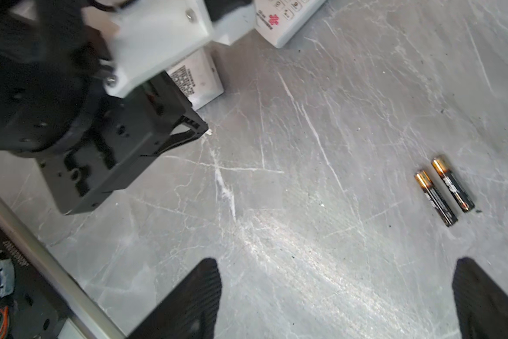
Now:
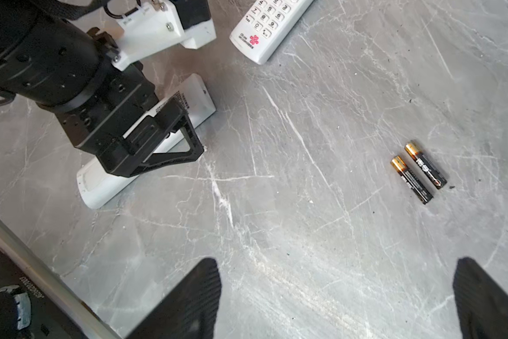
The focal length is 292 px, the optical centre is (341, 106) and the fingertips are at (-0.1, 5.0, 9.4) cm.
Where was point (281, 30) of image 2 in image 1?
[305, 12]
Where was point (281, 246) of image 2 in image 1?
[286, 247]
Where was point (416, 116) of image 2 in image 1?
[447, 129]
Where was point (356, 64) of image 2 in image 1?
[385, 61]
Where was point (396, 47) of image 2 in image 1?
[432, 49]
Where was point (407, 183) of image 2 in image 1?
[431, 202]
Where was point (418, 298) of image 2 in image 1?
[430, 322]
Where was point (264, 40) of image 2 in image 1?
[285, 21]
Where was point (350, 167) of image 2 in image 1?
[368, 174]
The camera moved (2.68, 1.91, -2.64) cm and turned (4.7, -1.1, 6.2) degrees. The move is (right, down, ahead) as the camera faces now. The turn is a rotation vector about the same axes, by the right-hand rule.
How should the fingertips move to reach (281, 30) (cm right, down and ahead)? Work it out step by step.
Same point in image 1: (305, 12)
Lens distortion: small
Corrected for the turn = (305, 12) rotated by (-4.7, 1.1, -6.2) degrees = (303, 42)
Parallax in x = 303 - 281 = 22 px
Pixels from centre = 303 - 341 = -38 px
Depth = (focal length * move right - pixels from centre * move ahead) / parallax = (292 * 2.68 - (-38) * (-2.64)) / 22 = (782.56 - 100.32) / 22 = 682.24 / 22 = 31.0 cm
Right of the camera: about -6.3 cm
Down from the camera: about -7.6 cm
From the fingertips = (right, down, depth) - fingertips = (-6.3, -7.6, 31.0) - (-0.1, 5.0, 9.4) = (-6.2, -12.6, 21.6) cm
Between the fingers? no
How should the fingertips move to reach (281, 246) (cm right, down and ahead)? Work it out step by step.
Same point in image 1: (286, 247)
Lens distortion: small
Corrected for the turn = (286, 247) rotated by (-4.7, 1.1, -6.2) degrees = (307, 282)
Parallax in y = 282 - 246 = 36 px
Pixels from centre = 282 - 106 = 176 px
Depth = (focal length * move down - pixels from centre * move ahead) / parallax = (292 * 1.91 - 176 * (-2.64)) / 36 = (557.72 - (-464.64)) / 36 = 1022.36 / 36 = 28.4 cm
Right of the camera: about -5.8 cm
Down from the camera: about 12.7 cm
From the fingertips = (right, down, depth) - fingertips = (-5.8, 12.7, 28.4) - (-0.1, 5.0, 9.4) = (-5.7, 7.7, 19.0) cm
Between the fingers? no
